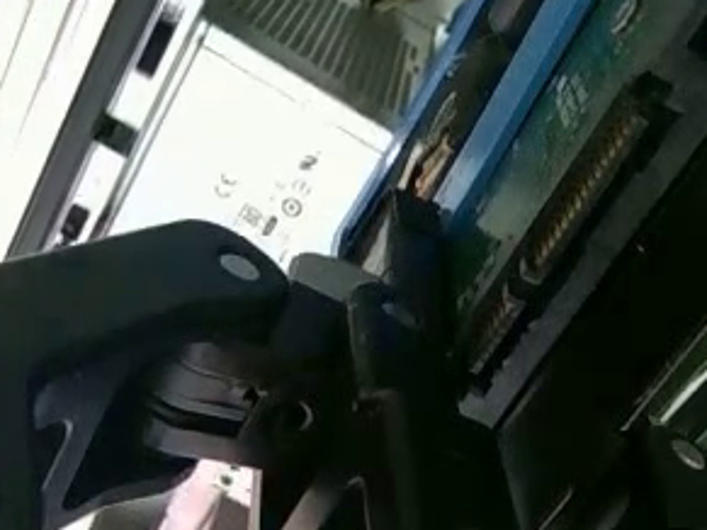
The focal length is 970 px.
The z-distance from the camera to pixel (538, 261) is 11.9 centimeters.
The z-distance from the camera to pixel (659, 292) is 11.5 centimeters.
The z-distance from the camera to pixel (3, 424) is 7.7 centimeters.
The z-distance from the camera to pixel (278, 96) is 31.5 centimeters.
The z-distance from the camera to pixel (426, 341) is 11.3 centimeters.
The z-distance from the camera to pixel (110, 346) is 9.2 centimeters.
